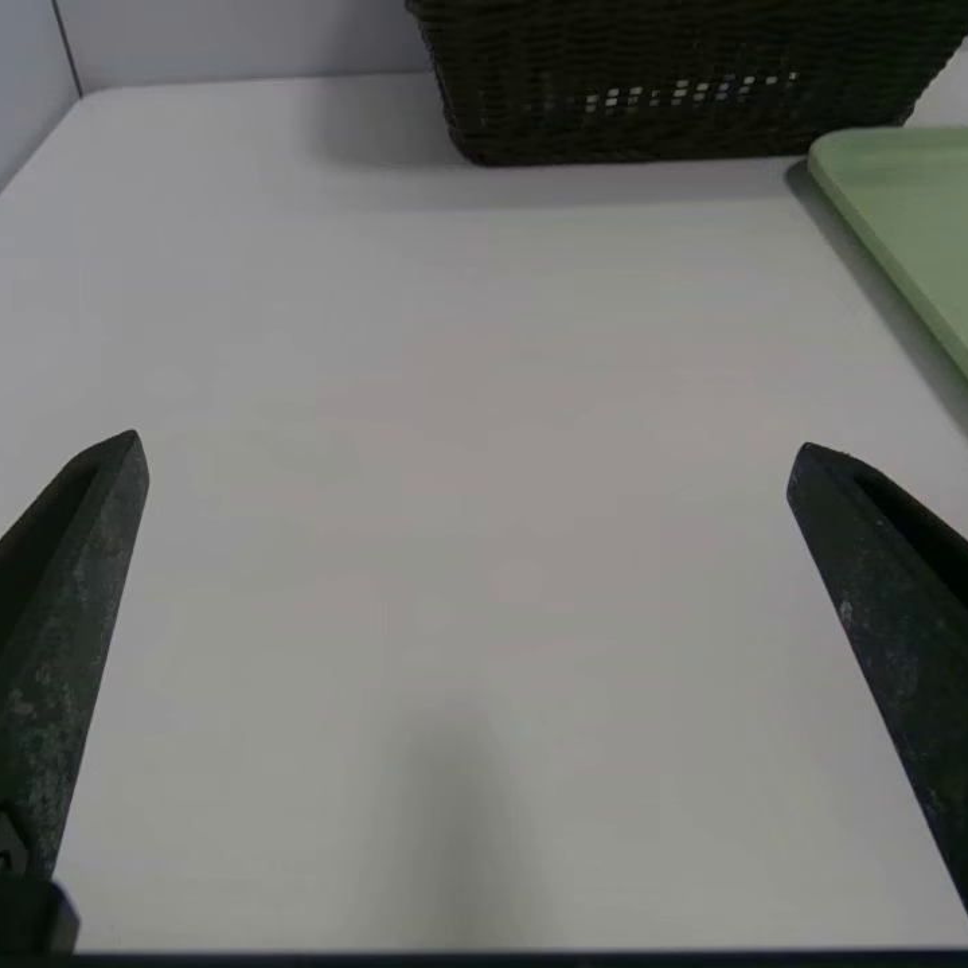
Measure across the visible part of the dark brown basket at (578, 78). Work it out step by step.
True size: about 23.7 cm
Opposite edges: (438, 82), (928, 82)
Size in pixels = 928 - 438 = 490 px
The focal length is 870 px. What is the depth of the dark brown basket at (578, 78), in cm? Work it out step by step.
Distance from the camera = focal length * true size / size in pixels = 870 * 23.7 / 490 = 42.1 cm
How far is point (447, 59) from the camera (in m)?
0.409
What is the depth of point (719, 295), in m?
0.357
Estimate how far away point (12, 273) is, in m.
0.408
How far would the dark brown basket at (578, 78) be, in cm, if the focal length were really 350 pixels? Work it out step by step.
Distance from the camera = focal length * true size / size in pixels = 350 * 23.7 / 490 = 16.9 cm
